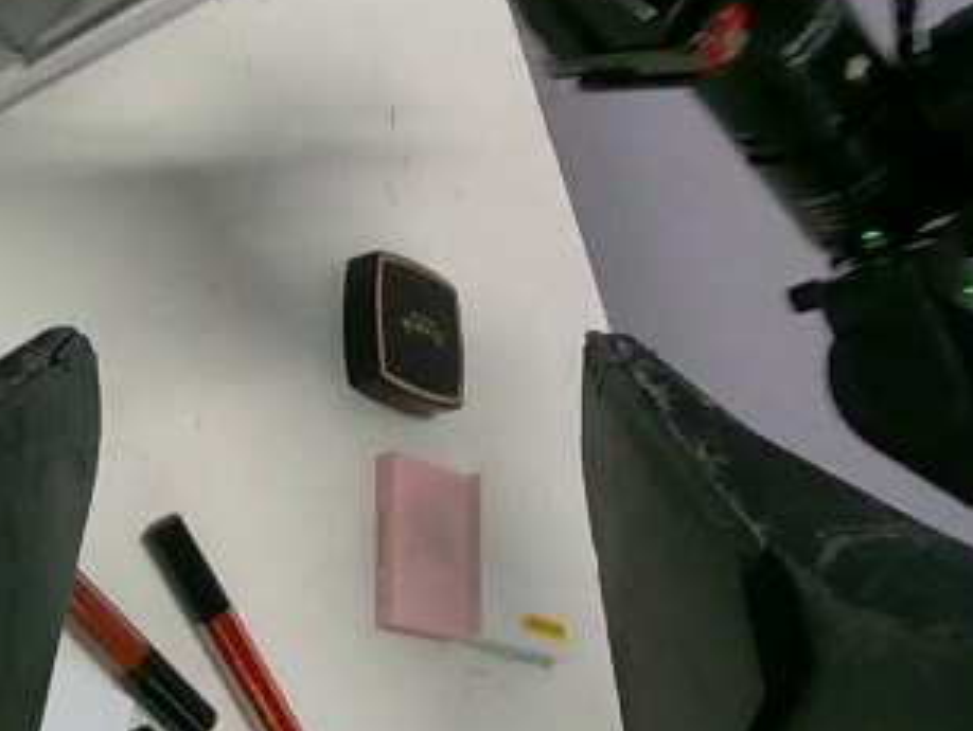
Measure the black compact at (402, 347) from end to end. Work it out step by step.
True size: about 6.9 cm
Edges: (402, 259), (402, 408)
Apparent size = 408 - 259 = 149 px
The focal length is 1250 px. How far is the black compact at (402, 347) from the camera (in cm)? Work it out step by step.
Depth = focal length * true size / apparent size = 1250 * 6.9 / 149 = 57.9 cm
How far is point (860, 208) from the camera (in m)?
0.398
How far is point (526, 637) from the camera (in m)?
0.586
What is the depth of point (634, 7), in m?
0.340
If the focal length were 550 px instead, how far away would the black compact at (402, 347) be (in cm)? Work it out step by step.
Depth = focal length * true size / apparent size = 550 * 6.9 / 149 = 25.5 cm
